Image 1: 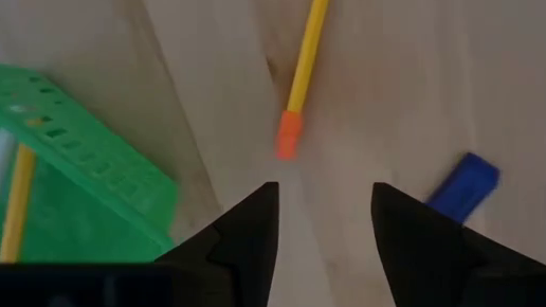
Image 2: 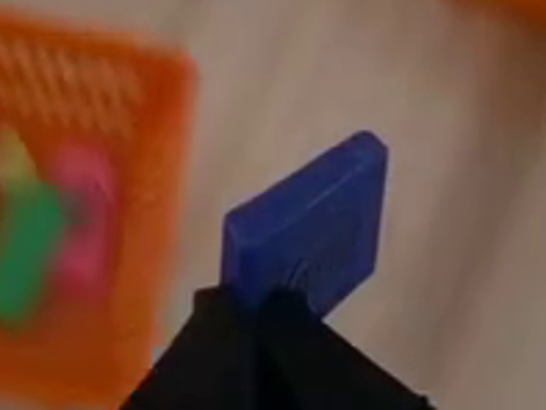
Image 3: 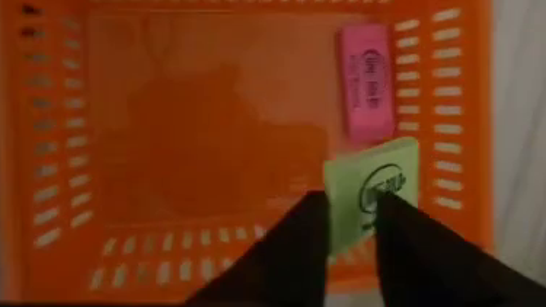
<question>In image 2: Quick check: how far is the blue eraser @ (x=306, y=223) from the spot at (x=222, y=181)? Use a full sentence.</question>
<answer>Going straight from the blue eraser @ (x=306, y=223) to the spot at (x=222, y=181) covers 22.2cm.</answer>
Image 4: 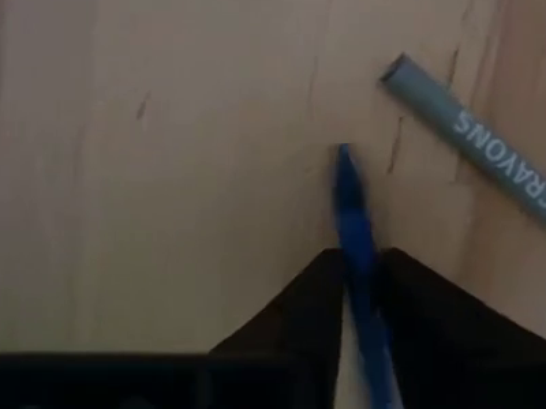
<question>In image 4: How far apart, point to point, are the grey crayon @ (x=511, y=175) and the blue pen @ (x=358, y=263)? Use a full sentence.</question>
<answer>Between the grey crayon @ (x=511, y=175) and the blue pen @ (x=358, y=263), the distance is 3.8cm.</answer>
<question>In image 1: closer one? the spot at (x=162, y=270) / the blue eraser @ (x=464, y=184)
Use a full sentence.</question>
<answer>From the camera's viewpoint, the closer of the spot at (x=162, y=270) and the blue eraser @ (x=464, y=184) is the spot at (x=162, y=270).</answer>
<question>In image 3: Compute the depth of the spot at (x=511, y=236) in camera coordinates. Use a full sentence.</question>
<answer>The spot at (x=511, y=236) has a depth from the camera of 22.1cm.</answer>
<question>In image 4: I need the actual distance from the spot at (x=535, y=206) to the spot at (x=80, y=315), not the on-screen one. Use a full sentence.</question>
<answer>In the real scene, the spot at (x=535, y=206) and the spot at (x=80, y=315) are separated by 10.3cm, point to point.</answer>
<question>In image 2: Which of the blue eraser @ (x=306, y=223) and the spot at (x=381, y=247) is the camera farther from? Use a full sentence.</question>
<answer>Out of the blue eraser @ (x=306, y=223) and the spot at (x=381, y=247), the one further from the camera is the spot at (x=381, y=247).</answer>
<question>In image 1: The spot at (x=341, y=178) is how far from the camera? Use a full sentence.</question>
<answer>The camera sees the spot at (x=341, y=178) at a depth of 18.0cm.</answer>
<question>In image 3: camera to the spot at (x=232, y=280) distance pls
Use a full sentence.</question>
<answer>In camera coordinates, the spot at (x=232, y=280) has a depth of 6.7cm.</answer>
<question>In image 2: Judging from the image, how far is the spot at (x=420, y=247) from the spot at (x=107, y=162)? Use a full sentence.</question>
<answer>The straight-line distance between the spot at (x=420, y=247) and the spot at (x=107, y=162) is 12.1cm.</answer>
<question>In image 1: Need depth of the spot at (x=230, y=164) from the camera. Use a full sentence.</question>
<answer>In camera coordinates, the spot at (x=230, y=164) has a depth of 18.2cm.</answer>
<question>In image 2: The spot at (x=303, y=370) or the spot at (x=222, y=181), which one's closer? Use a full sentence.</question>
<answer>Of the spot at (x=222, y=181) and the spot at (x=303, y=370), the shallower in depth is the spot at (x=303, y=370).</answer>
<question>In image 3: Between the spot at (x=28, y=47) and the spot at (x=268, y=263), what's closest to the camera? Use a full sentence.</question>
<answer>Out of the spot at (x=28, y=47) and the spot at (x=268, y=263), closest to the camera is the spot at (x=268, y=263).</answer>
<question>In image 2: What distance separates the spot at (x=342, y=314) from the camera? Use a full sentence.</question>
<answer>Measured from the camera, the spot at (x=342, y=314) is 32.7cm away.</answer>
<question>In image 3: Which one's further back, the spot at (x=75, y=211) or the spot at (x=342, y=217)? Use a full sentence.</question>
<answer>Between the spot at (x=75, y=211) and the spot at (x=342, y=217), the object deeper in the scene is the spot at (x=75, y=211).</answer>
